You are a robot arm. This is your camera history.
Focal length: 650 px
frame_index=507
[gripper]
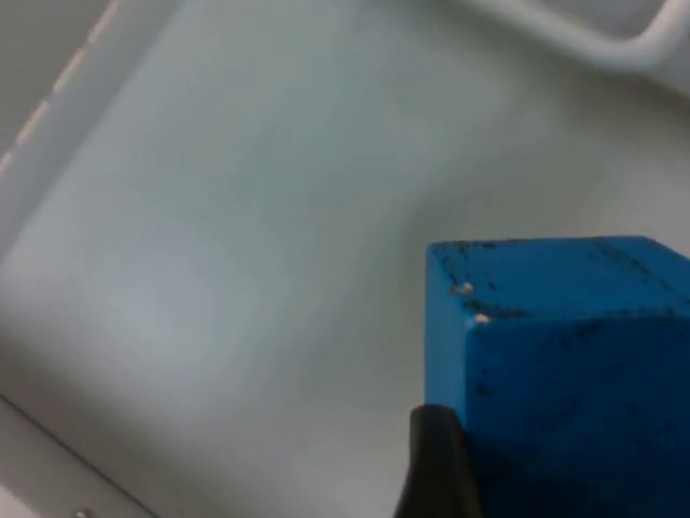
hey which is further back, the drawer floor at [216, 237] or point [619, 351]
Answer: The drawer floor at [216, 237]
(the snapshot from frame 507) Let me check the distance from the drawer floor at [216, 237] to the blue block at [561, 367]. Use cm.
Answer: ~15.6 centimetres
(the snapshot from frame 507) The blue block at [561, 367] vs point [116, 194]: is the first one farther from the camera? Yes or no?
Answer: No
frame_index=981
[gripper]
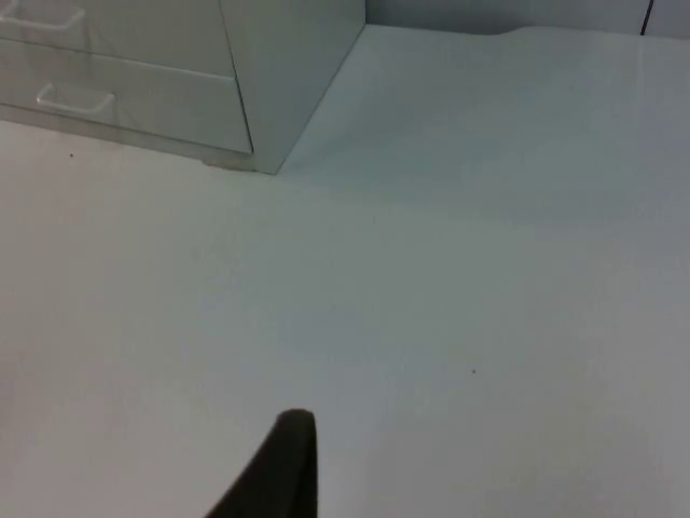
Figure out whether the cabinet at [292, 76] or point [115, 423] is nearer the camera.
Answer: Point [115, 423]
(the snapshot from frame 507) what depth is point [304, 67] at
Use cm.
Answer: ~23.9 centimetres
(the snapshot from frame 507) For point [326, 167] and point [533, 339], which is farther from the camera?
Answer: Point [326, 167]
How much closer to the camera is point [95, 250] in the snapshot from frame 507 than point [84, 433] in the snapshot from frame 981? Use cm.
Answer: 19.6 centimetres
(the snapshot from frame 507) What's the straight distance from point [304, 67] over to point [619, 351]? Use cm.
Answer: ~17.2 centimetres
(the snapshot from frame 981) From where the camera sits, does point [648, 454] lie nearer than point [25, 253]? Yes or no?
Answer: Yes
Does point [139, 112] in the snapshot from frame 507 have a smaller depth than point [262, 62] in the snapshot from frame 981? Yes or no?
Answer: Yes
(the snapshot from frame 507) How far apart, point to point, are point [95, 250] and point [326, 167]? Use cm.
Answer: ~8.9 centimetres
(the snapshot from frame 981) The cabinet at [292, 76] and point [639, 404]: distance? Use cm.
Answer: ~37.8 centimetres
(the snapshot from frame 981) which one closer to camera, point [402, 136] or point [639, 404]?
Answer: Point [639, 404]
